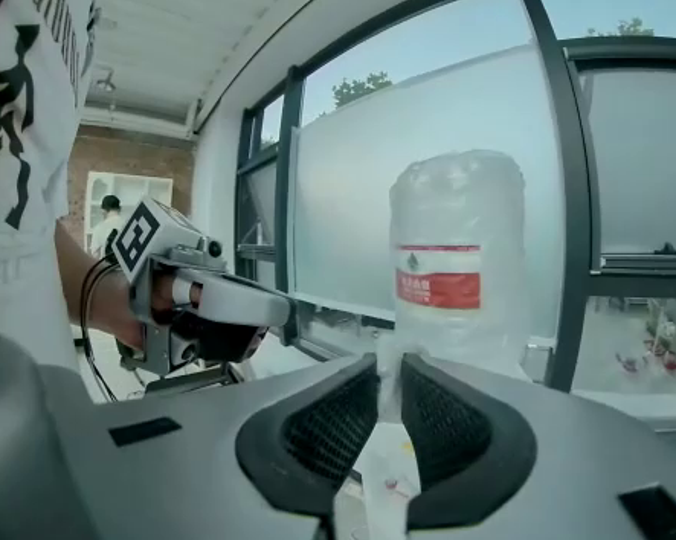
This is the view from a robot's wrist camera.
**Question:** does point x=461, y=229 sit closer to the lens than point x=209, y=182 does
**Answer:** Yes

